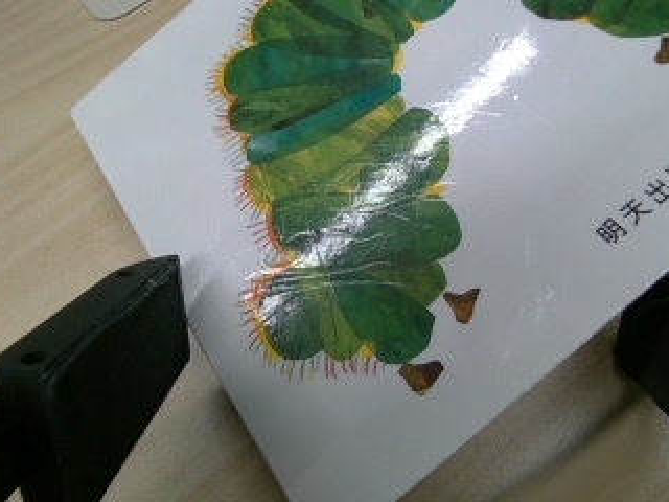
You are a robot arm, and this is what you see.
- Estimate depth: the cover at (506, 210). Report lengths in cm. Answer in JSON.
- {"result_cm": 7.6}
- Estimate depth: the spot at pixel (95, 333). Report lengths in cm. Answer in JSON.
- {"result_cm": 6.3}
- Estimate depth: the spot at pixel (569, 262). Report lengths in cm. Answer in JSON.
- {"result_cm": 7.1}
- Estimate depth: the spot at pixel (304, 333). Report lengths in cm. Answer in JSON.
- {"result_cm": 8.2}
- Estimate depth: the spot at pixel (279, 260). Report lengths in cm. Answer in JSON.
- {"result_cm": 8.7}
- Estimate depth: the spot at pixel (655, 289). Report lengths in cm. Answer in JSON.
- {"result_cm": 7.1}
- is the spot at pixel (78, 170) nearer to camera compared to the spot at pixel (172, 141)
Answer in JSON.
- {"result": false}
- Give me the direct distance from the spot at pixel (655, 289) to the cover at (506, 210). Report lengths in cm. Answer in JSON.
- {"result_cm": 2.7}
